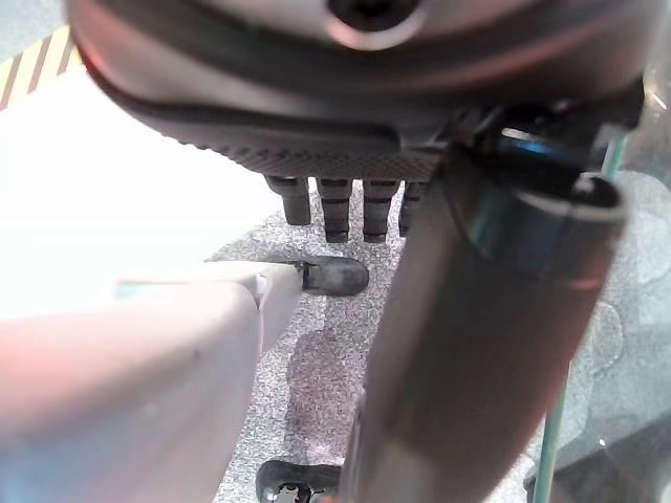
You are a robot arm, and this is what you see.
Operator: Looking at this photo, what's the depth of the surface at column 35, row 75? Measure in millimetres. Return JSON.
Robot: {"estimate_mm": 538}
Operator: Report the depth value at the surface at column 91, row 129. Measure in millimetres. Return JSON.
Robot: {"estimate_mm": 543}
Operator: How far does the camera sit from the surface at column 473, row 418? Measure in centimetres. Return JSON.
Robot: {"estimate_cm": 6.7}
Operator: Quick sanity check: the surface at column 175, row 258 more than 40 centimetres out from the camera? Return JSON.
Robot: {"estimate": true}
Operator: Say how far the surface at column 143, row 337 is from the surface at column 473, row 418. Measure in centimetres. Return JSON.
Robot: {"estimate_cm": 12.3}
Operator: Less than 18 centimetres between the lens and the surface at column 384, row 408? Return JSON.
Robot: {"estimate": true}
